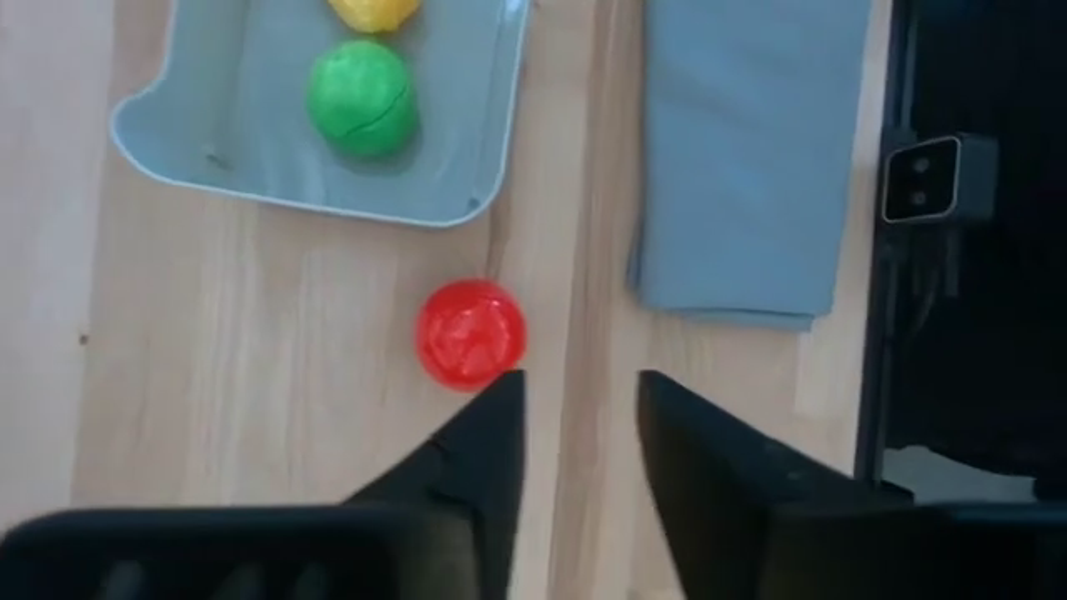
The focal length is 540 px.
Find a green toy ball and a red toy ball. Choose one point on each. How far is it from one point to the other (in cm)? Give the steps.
Green toy ball: at (362, 99), depth ≈ 23.0 cm
Red toy ball: at (470, 332), depth ≈ 24.6 cm
Offset across the image ≈ 11.0 cm
Depth offset = 24.6 − 23.0 = 1.6 cm
Straight-line distance = √(offset across the image² + depth offset²) = √(11.0² + 1.6²) = 11.1 cm
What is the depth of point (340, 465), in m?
0.275
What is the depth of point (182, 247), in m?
0.262
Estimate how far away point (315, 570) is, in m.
0.036
